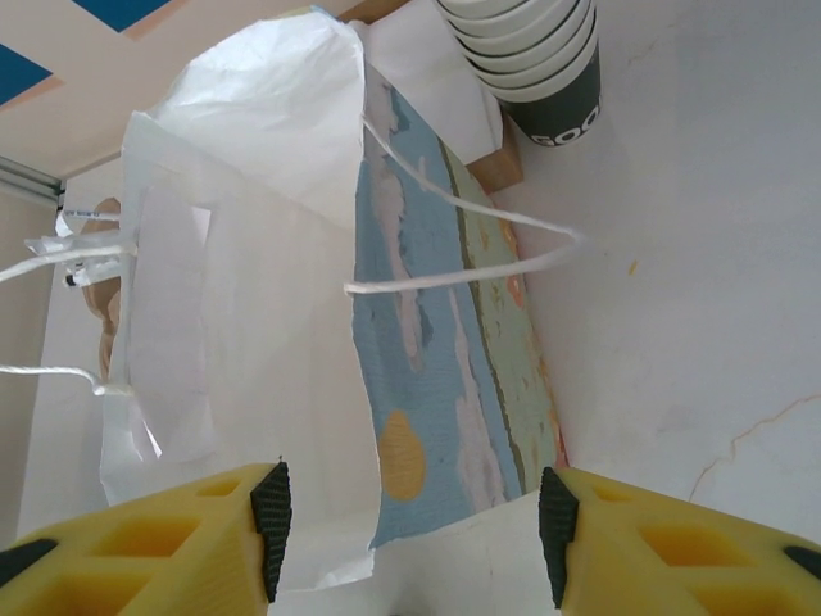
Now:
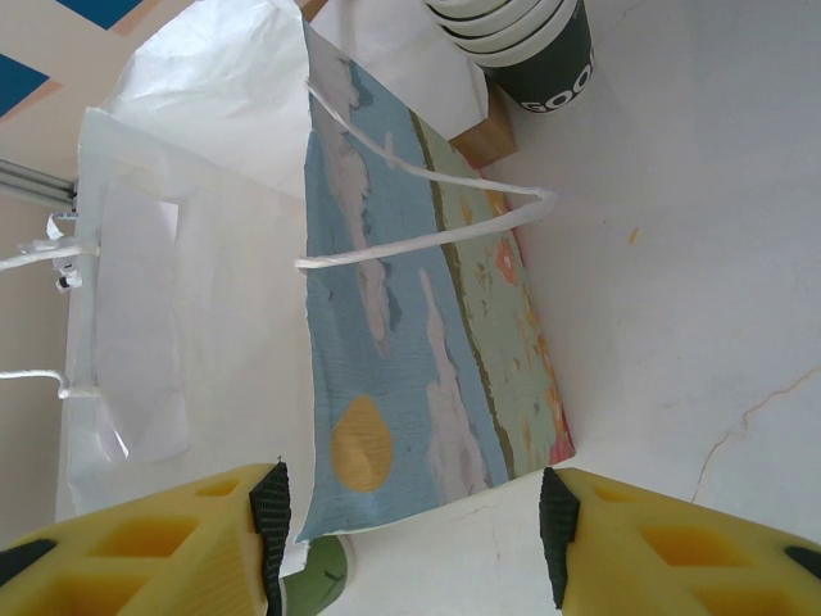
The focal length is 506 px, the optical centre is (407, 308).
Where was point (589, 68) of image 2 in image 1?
[597, 109]
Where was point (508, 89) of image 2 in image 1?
[519, 121]
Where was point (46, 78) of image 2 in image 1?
[49, 75]
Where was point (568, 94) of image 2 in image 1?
[577, 131]
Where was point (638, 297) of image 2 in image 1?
[635, 325]
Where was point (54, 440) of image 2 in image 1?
[20, 443]
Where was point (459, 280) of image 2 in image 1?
[479, 300]
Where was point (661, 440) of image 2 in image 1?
[653, 463]
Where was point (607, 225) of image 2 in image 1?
[608, 256]
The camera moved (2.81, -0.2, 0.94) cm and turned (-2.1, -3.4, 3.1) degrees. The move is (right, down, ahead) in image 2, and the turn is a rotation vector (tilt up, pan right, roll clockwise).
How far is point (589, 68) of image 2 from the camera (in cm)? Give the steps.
In image 1: (597, 109)
Lens distortion: small
Corrected for the turn = (597, 109) rotated by (2.1, 3.4, -3.1) degrees = (623, 71)
Parallax in x = 623 - 589 = 34 px
Pixels from centre = 623 - 407 = 216 px
Depth = (focal length · move right - pixels from centre · move ahead) / parallax = (506 · 2.81 - 216 · 0.94) / 34 = (1421.86 - 203.04) / 34 = 1218.82 / 34 = 35.8 cm
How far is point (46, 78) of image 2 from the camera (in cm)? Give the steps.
In image 1: (49, 75)
Lens distortion: small
Corrected for the turn = (49, 75) rotated by (2.1, 3.4, -3.1) degrees = (75, 81)
Parallax in x = 75 - 46 = 29 px
Pixels from centre = 75 - 407 = -332 px
Depth = (focal length · move right - pixels from centre · move ahead) / parallax = (506 · 2.81 - (-332) · 0.94) / 29 = (1421.86 - (-312.08)) / 29 = 1733.94 / 29 = 59.8 cm
